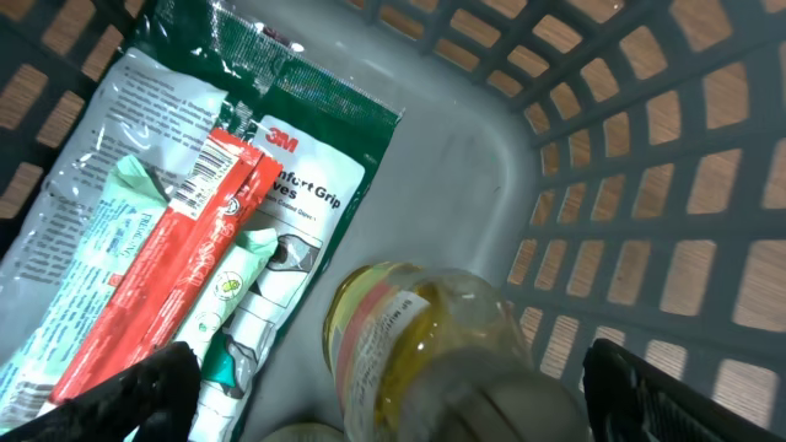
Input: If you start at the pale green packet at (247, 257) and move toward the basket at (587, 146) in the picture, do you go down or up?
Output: up
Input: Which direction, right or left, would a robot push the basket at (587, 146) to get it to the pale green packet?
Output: left
